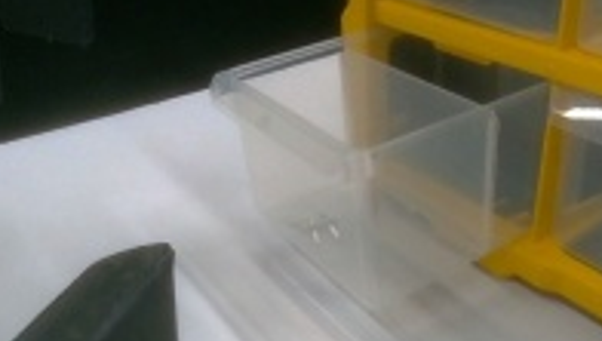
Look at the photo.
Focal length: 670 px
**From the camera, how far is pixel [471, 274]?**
0.341 meters.

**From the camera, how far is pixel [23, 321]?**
0.342 meters.

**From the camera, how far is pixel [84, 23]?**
0.297 meters.

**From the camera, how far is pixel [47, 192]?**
0.466 meters.

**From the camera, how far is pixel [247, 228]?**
0.402 meters.

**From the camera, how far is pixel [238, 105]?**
0.310 meters.

